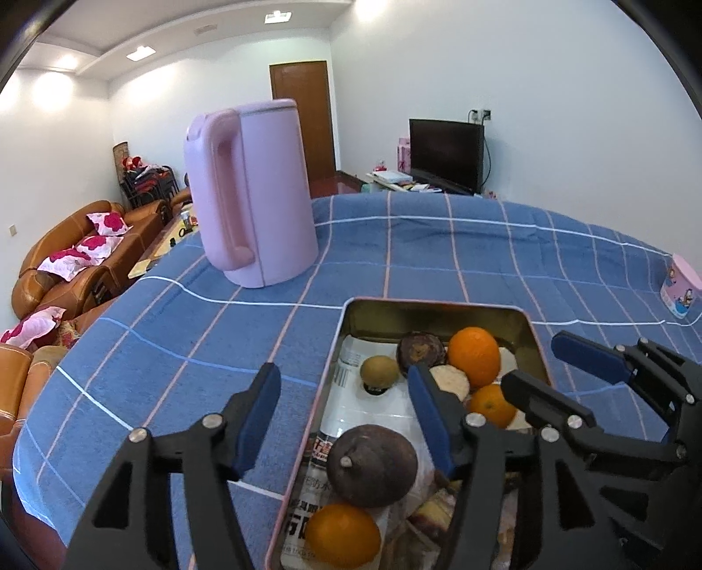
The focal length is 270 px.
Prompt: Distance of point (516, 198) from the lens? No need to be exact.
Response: I'd say 1.2m.

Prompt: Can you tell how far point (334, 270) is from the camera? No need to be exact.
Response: Estimated at 0.3m.

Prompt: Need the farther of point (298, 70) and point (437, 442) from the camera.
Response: The farther one is point (298, 70).

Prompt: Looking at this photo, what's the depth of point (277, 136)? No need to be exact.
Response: Its depth is about 0.2m.

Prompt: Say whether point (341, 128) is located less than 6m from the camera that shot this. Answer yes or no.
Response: Yes

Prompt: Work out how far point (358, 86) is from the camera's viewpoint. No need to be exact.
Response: Its depth is about 2.5m.

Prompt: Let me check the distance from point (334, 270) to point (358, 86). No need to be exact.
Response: Close to 3.4m.

